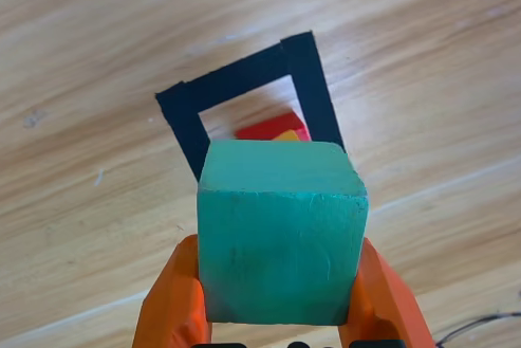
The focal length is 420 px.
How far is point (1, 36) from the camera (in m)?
0.239
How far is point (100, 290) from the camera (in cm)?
32.2
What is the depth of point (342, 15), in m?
0.242
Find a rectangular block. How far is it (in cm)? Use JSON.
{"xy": [282, 205], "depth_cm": 9.7}
